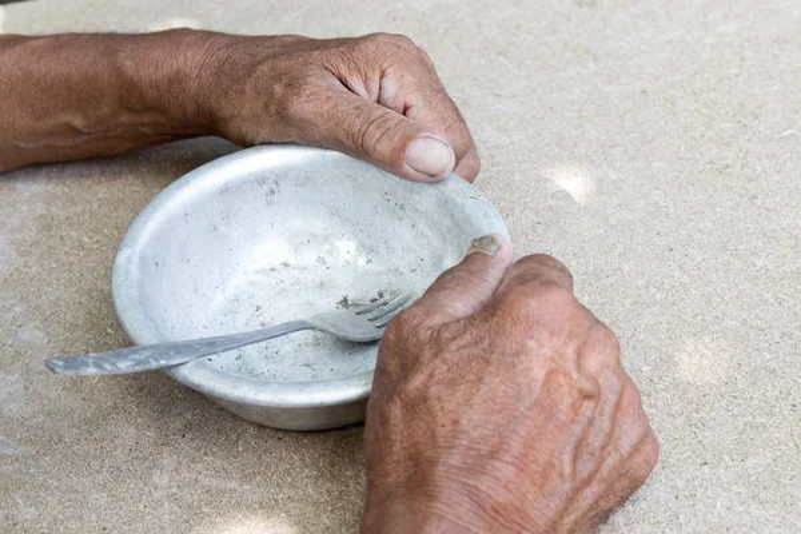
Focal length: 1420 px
The span of the metal bowl seen at (286,271) from edge to edge is 6.3 inches.
